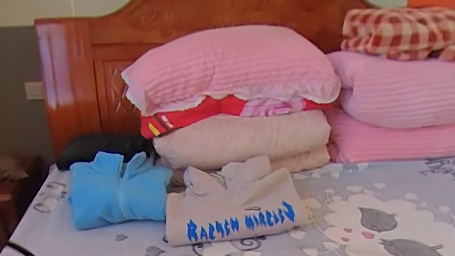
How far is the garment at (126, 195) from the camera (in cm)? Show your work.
Opposite edges: (70, 174), (172, 174)
Physical size ≈ 29.7 cm
Size in the image = 172 - 70 = 102 px
Focal length ≈ 360 px
Distance = focal length × physical size / size in the image = 360 × 29.7 / 102 = 104.8 cm
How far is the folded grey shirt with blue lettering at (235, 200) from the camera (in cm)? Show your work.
Opposite edges: (165, 222), (302, 202)
Physical size ≈ 38.0 cm
Size in the image = √((302 - 165)² + (222 - 202)²) = 138 px
Distance = focal length × physical size / size in the image = 360 × 38.0 / 138 = 99.1 cm
